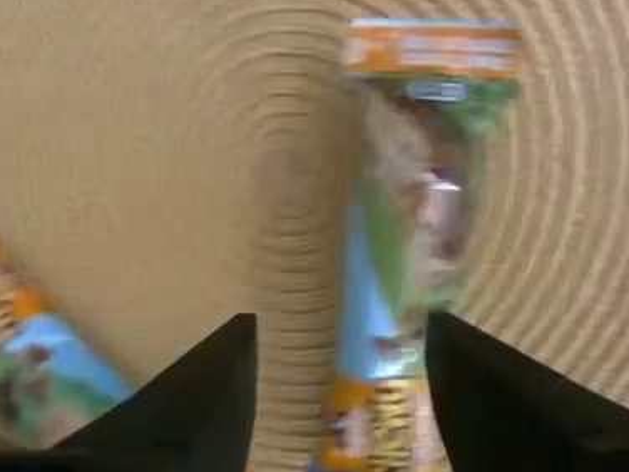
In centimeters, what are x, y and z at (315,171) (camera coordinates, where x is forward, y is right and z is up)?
(15.4, 0.0, 1.8)

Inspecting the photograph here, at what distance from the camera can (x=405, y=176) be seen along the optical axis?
0.426 ft

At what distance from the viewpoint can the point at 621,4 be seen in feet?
0.46

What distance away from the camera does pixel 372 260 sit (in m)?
0.14

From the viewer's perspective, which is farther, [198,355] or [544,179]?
[544,179]

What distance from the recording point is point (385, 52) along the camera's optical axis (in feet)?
0.42

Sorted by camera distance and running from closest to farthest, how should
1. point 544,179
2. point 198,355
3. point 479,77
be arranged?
point 198,355
point 479,77
point 544,179

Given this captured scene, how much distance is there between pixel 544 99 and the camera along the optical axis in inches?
5.75

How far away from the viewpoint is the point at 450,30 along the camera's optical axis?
12.9 cm

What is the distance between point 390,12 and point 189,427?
0.12 m

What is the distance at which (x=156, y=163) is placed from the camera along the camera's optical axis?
158 mm

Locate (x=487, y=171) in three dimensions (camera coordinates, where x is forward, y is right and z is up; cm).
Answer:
(15.0, 4.6, 1.7)

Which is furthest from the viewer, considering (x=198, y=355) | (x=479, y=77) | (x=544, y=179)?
(x=544, y=179)

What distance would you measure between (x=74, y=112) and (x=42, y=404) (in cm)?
8.6

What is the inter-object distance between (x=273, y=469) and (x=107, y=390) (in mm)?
56

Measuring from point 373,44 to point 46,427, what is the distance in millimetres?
139

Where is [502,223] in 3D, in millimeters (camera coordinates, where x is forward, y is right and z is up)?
(151, 51, 3)

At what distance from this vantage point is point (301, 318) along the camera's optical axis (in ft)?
0.52

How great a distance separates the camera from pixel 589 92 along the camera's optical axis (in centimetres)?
14.6

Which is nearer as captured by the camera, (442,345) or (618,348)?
(442,345)

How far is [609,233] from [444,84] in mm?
63

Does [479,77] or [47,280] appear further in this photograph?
[47,280]

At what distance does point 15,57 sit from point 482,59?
133 millimetres
